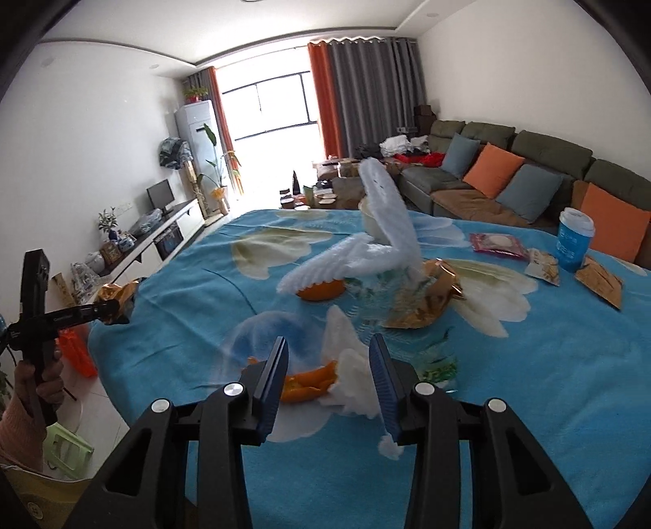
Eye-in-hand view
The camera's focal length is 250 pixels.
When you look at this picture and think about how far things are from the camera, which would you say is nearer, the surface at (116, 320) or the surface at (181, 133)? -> Closer: the surface at (116, 320)
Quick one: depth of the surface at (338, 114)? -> 2.81 meters or so.
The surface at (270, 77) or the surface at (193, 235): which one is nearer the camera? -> Pretty sure it's the surface at (193, 235).
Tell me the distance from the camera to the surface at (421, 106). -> 2.47 meters or so.
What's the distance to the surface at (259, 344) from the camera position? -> Looks like 0.21 meters.
